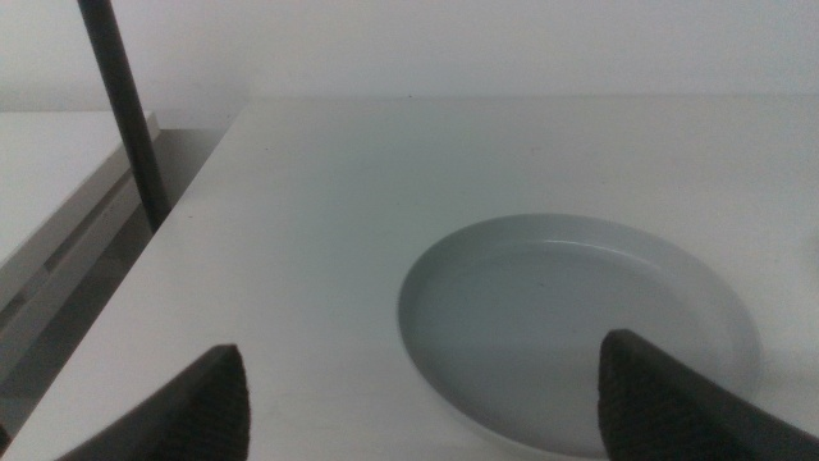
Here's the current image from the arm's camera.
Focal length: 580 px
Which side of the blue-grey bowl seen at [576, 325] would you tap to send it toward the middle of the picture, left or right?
Right

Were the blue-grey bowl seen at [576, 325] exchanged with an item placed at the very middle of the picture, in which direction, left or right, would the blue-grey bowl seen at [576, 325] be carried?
Left

